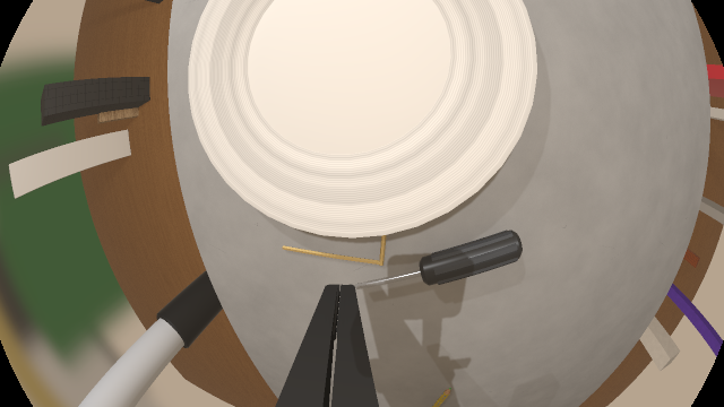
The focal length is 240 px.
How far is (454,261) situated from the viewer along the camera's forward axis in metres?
0.15

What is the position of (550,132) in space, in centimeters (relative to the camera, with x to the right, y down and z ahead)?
(13.2, -4.9, 12.7)

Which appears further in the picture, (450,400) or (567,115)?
(450,400)

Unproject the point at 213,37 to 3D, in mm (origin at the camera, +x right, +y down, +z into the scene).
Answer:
(-116, -130, 131)

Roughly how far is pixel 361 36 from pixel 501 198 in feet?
0.47

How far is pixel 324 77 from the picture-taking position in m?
0.14

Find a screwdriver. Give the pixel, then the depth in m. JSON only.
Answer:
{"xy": [462, 260], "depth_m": 0.149}

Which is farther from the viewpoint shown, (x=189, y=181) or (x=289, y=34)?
(x=189, y=181)

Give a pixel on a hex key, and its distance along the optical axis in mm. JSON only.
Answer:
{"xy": [345, 257], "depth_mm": 186}

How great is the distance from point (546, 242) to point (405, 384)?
24.0cm

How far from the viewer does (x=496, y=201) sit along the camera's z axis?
0.15 metres

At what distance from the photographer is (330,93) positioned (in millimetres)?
145

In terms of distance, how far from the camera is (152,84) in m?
1.11

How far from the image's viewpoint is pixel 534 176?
0.14 meters

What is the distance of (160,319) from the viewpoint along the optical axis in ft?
0.98

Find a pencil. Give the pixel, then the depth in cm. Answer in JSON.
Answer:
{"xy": [441, 398], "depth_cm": 23.6}

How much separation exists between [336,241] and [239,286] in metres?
0.14

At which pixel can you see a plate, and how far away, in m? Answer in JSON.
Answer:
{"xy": [360, 105], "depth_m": 0.145}

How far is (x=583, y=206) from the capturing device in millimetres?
137

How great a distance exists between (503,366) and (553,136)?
0.26 m
